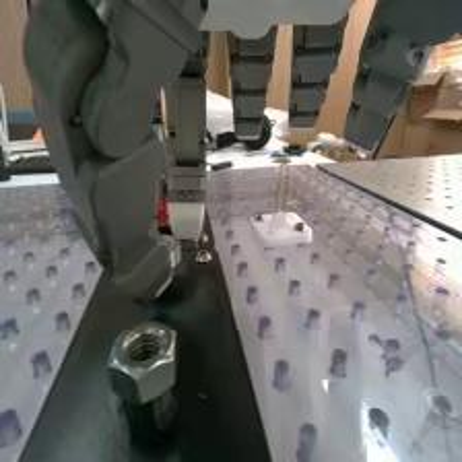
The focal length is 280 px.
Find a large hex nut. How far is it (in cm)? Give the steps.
Pixel: (141, 366)
Opposite edges: (110, 361), (174, 364)
Size in the image = √((174 − 110)² + (364 − 361)²) = 64 px
True size ≈ 1.8 cm
Depth = focal length × true size ÷ size in the image = 280 × 1.8 ÷ 64 = 7.9 cm
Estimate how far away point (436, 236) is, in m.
0.21
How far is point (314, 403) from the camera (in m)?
0.10
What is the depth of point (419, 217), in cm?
24.8
